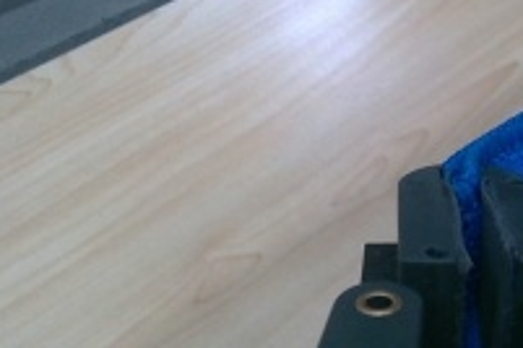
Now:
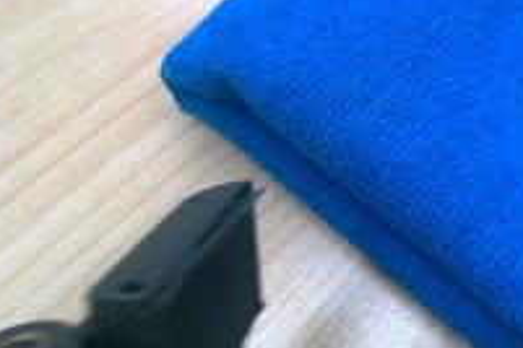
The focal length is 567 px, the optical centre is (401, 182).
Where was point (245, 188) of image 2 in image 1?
on the gripper
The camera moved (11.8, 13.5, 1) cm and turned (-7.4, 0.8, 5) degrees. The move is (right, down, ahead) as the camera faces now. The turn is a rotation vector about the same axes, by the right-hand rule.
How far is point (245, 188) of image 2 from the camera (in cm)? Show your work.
Same point in image 1: it moves with the camera, so can't triangulate
Estimated depth: about 9.4 cm
